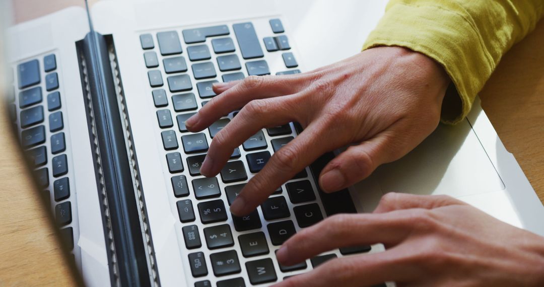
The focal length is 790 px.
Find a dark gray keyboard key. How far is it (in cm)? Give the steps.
Location: (203, 33)
Endpoints: (183, 37), (228, 28)
Span in the image = √((228 - 183)² + (37 - 28)²) = 46 px
Real span ≈ 3.3 cm
Depth = focal length × real span / span in the image = 790 × 3.3 / 46 = 56.7 cm
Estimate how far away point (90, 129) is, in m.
0.520
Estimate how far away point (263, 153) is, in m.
0.517
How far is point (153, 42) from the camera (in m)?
0.564
